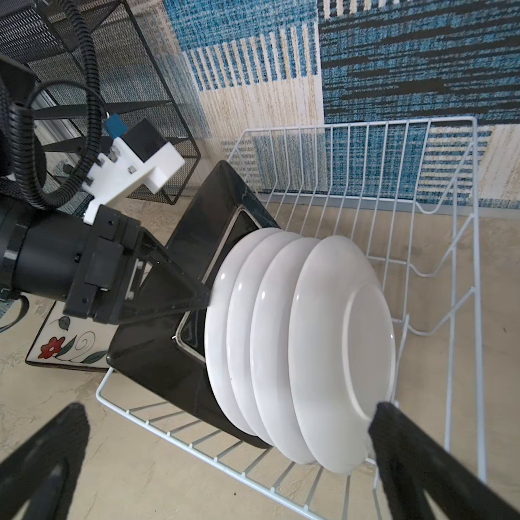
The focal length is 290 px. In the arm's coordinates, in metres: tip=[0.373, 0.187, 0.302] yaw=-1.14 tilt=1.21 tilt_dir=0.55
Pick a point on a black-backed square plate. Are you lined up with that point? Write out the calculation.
Black-backed square plate: at (161, 369)
Where the gripper would land, going straight down: (318, 500)
Gap right in the image: about -0.092 m
Gap up in the image: about 0.068 m
Image right, in the arm's axes = (cos(yaw), sin(yaw)) = (cos(-1.14), sin(-1.14)) = (0.418, -0.909)
Image up, in the arm's axes = (-sin(yaw), cos(yaw)) = (0.909, 0.418)
Move = gap right * image right + gap up * image up = -0.092 * (0.418, -0.909) + 0.068 * (0.909, 0.418) = (0.023, 0.112) m
Target = tip + move = (0.373, 0.187) + (0.023, 0.112) = (0.396, 0.299) m
Length of the move = sqrt(0.023^2 + 0.112^2) = 0.114 m
Lined up (within 0.02 m)? 0.114 >= 0.02, so no
